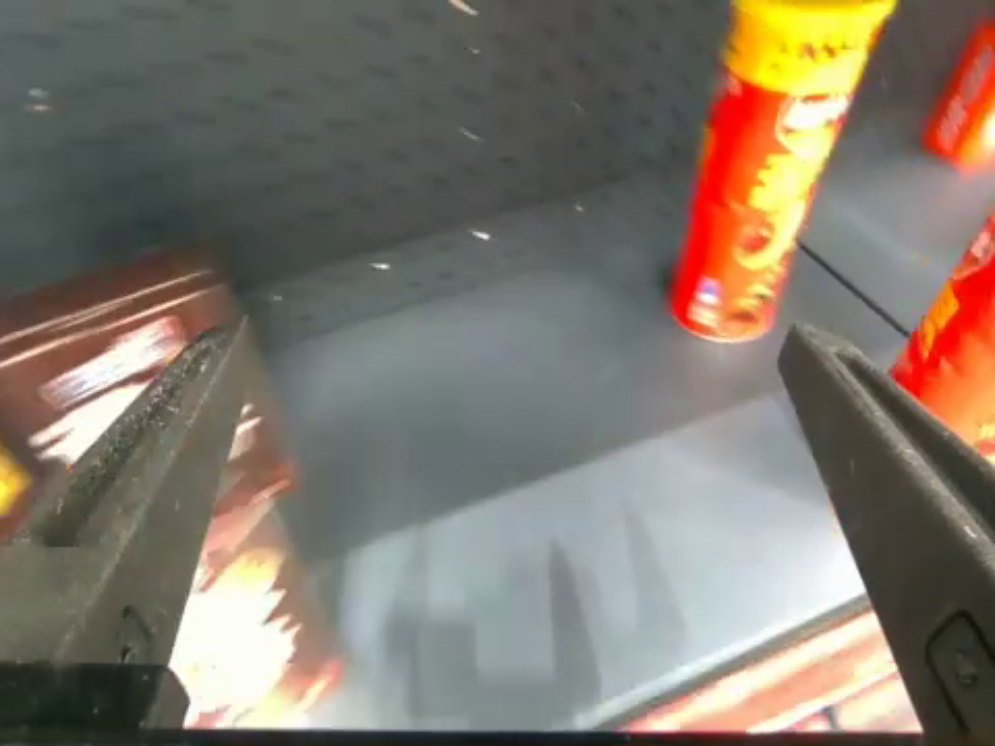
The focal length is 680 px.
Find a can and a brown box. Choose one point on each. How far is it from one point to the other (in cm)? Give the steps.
Can: at (803, 40), depth ≈ 27.9 cm
Brown box: at (65, 351), depth ≈ 24.7 cm
Difference across the image ≈ 31.6 cm
Depth difference = 27.9 − 24.7 = 3.2 cm
Total distance = √(difference across the image² + depth difference²) = √(31.6² + 3.2²) = 31.8 cm
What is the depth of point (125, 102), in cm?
31.8
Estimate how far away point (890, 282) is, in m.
0.474
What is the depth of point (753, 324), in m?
0.413
